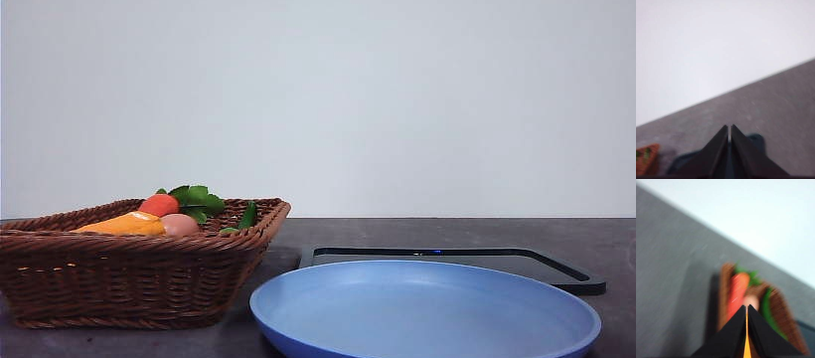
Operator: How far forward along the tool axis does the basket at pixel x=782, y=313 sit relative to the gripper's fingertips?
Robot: 0.25 metres
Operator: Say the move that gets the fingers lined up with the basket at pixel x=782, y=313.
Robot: right by 0.09 metres and down by 0.18 metres
